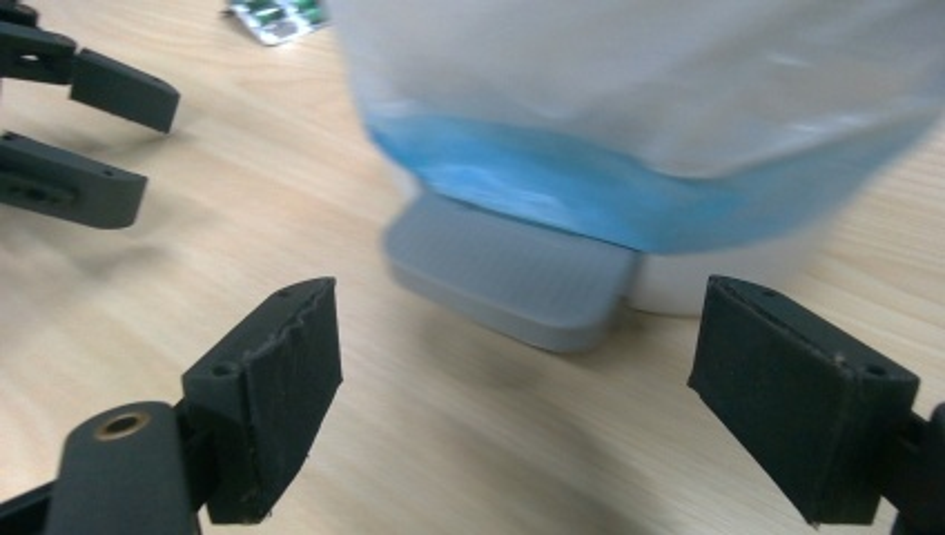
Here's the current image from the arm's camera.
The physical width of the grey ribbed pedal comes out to 3 cm.
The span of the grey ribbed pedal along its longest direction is 6 cm.
